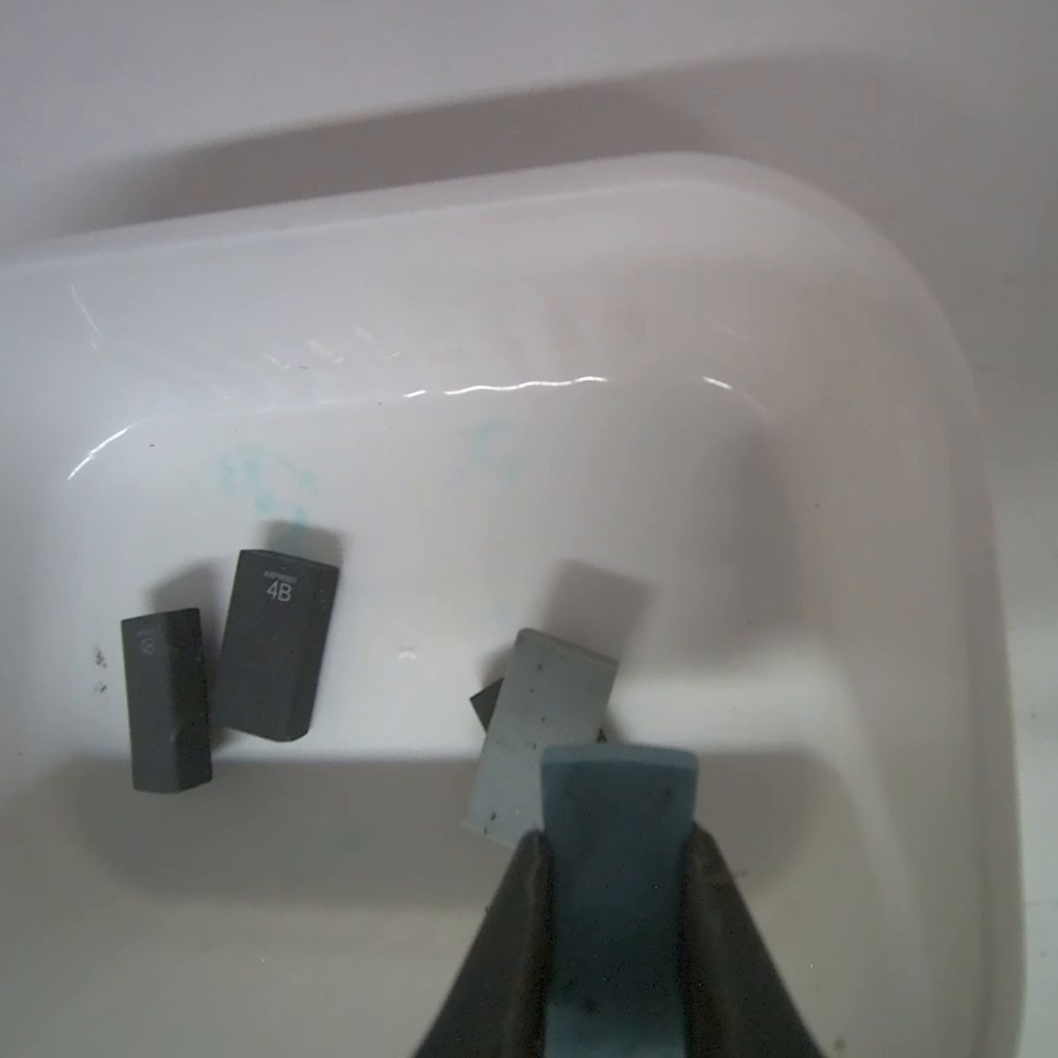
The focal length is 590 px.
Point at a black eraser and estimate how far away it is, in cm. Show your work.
Pixel: (281, 585)
Edges: (255, 734), (290, 555)
Size in the image = √((290 - 255)² + (734 - 555)²) = 182 px
Physical size ≈ 4.6 cm
Depth = focal length · physical size / size in the image = 590 · 4.6 / 182 = 14.9 cm
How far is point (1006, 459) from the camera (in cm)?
14.9
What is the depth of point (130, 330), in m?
0.134
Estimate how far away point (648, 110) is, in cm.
16.5
